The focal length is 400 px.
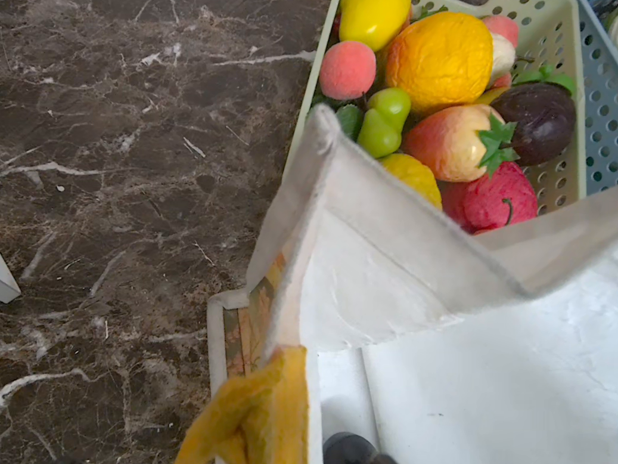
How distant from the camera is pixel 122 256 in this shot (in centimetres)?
29.4

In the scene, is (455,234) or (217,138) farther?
(217,138)

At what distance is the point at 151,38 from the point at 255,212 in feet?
0.66

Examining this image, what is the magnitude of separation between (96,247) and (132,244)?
0.091 feet

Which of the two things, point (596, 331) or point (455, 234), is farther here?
point (596, 331)

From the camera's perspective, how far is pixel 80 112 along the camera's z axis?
0.33m

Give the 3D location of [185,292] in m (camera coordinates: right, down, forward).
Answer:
(-0.098, 0.045, 0.299)

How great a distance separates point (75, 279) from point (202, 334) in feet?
0.35

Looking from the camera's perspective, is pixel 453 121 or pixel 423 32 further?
pixel 423 32

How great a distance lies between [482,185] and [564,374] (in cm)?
17.5

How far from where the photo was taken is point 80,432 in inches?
9.43

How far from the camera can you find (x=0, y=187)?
281 millimetres

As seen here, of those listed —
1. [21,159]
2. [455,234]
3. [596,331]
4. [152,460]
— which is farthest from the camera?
[21,159]

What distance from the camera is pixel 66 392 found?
9.66 inches

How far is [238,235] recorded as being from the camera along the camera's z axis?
331 mm

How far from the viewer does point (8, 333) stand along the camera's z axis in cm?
24.6

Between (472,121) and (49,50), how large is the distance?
0.36 metres

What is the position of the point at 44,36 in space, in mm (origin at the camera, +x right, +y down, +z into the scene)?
(-253, -176, 346)

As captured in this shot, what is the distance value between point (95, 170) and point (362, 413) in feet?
0.92

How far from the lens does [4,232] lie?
0.886 ft

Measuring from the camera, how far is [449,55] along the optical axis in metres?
0.33

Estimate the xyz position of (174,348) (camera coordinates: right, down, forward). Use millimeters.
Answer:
(-100, 81, 280)

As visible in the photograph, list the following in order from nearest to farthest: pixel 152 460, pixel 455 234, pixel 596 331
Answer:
pixel 455 234 < pixel 596 331 < pixel 152 460
